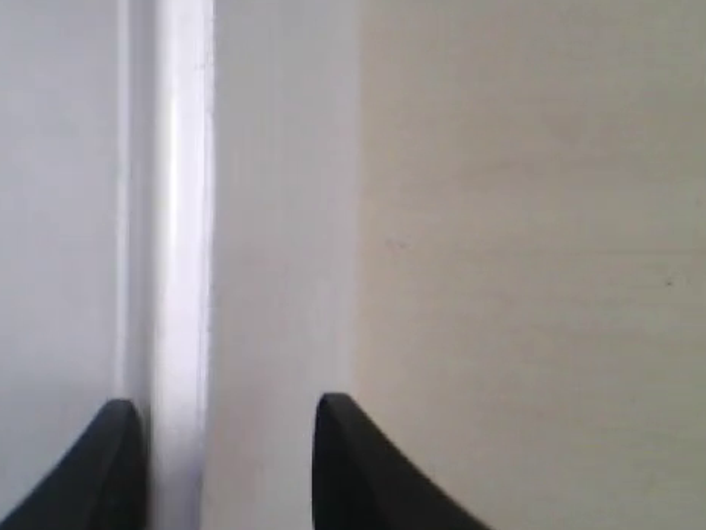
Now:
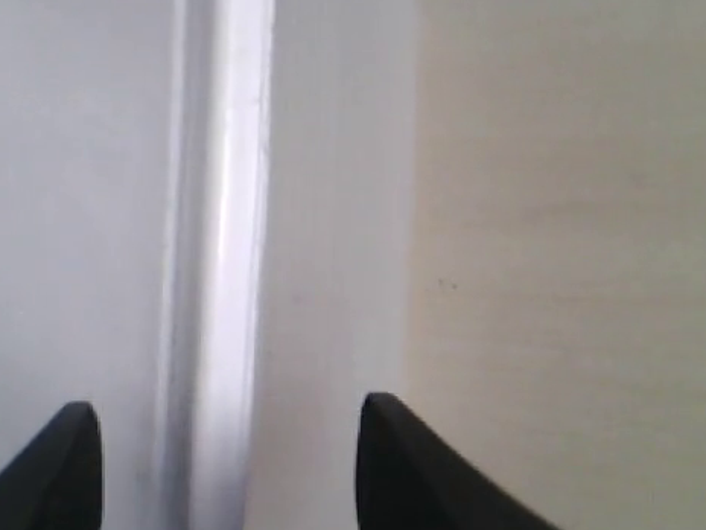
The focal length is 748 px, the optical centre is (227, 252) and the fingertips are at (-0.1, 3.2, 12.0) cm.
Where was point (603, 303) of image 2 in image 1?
[538, 258]
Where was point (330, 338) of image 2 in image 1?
[283, 307]
